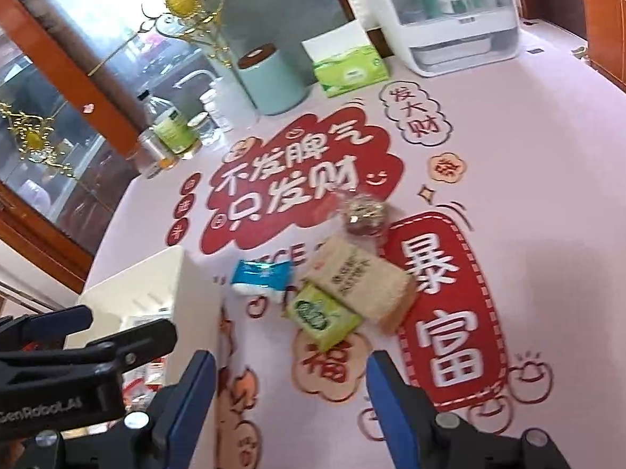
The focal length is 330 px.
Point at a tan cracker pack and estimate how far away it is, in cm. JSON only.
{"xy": [364, 284], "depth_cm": 31.1}
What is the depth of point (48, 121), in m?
0.685
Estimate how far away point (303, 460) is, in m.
0.257
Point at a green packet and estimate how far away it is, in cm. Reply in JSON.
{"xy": [322, 315], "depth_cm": 31.0}
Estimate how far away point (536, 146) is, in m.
0.302
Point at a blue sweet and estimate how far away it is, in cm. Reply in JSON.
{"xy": [263, 278], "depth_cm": 37.0}
